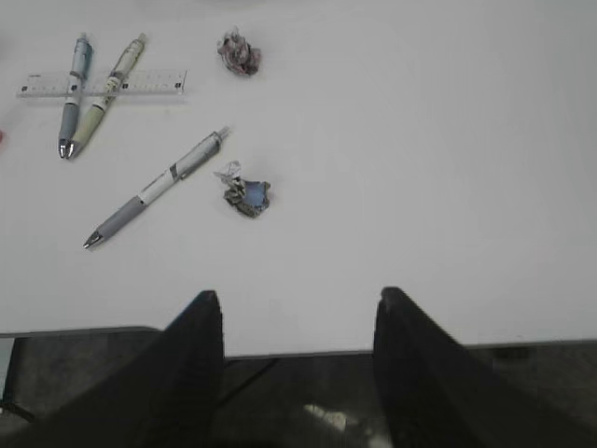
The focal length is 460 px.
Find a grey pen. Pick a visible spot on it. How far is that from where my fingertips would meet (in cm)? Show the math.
Where the fingertips would meet: at (295, 302), depth ≈ 12.1 cm
Grey pen: at (208, 148), depth ≈ 38.4 cm
Forward = object depth − fingertip depth = 38.4 − 12.1 = 26.3 cm
Right of the fingertips ≈ -7.6 cm
Down from the fingertips ≈ -7.3 cm
Straight-line distance = √(forward² + right² + down²) = √(26.3² + (-7.6)² + (-7.3)²) = 28.3 cm
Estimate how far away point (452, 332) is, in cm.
30.8
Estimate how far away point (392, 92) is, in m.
0.401
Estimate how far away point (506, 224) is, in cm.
33.7
